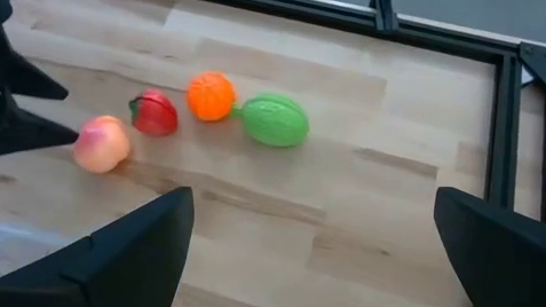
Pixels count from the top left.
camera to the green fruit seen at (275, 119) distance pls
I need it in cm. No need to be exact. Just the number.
36
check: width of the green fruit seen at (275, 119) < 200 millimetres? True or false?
true
